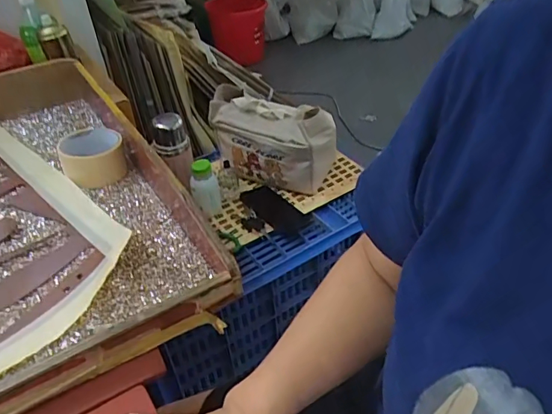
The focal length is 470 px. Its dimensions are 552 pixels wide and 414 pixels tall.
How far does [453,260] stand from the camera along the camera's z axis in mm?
256

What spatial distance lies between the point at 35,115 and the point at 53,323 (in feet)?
1.577

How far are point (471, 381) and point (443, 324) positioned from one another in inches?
1.30

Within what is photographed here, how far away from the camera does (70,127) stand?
0.792m

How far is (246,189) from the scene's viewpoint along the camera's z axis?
43.40 inches

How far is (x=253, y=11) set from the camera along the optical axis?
2218mm

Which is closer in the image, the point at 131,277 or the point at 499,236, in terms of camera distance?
the point at 499,236

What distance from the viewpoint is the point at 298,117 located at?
1026 mm

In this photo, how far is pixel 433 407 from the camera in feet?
0.813

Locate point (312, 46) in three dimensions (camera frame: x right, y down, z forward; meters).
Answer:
(0.187, -0.832, 2.437)

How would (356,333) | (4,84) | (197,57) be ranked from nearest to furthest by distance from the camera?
1. (356,333)
2. (4,84)
3. (197,57)

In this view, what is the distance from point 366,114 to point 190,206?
1.659 meters

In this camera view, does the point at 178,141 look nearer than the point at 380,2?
Yes

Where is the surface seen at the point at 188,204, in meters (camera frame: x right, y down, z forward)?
(-0.098, -0.003, 0.528)

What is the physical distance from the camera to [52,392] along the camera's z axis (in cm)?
43.2

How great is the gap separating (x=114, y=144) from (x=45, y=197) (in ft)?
0.386

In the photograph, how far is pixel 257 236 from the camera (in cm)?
98.9

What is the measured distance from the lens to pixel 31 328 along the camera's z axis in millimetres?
483

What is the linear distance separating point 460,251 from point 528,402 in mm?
77

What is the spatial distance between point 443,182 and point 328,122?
75.4cm

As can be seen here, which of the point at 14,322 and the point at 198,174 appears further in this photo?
the point at 198,174

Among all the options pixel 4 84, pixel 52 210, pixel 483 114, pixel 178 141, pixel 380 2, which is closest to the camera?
pixel 483 114

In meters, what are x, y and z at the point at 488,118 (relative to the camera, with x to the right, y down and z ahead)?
(0.110, -0.046, 0.243)
